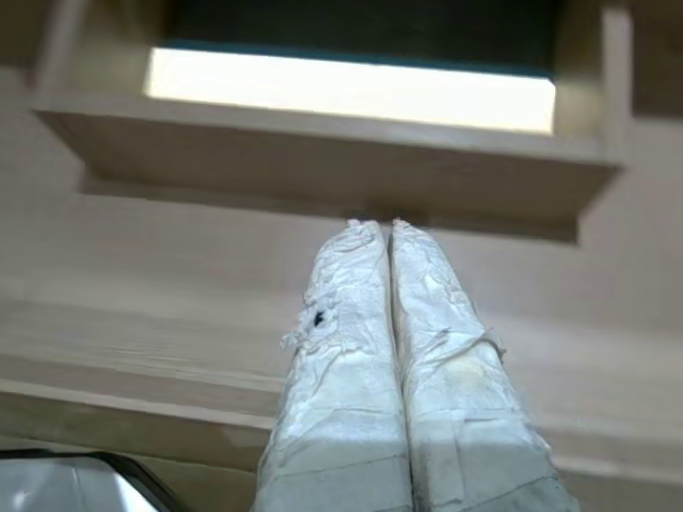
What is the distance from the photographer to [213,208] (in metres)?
0.530

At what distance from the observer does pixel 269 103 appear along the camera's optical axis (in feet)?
1.945

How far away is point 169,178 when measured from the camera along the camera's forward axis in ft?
1.725

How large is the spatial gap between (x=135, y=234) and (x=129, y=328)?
0.266 feet

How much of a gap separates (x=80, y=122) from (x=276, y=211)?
165 mm

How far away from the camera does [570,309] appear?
49.5cm

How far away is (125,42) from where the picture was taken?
0.555 meters

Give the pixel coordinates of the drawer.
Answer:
[4, 343]

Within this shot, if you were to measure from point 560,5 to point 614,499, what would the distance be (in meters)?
0.519

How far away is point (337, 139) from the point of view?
428 mm

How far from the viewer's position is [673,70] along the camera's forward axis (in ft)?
1.843

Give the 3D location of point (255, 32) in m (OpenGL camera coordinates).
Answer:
(-0.086, 0.218, -0.619)

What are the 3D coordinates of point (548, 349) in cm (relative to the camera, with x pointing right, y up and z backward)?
(16.0, -7.3, -48.6)

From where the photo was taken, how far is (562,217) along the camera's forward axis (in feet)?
1.648

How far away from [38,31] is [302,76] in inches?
10.00

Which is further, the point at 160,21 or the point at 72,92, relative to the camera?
the point at 160,21
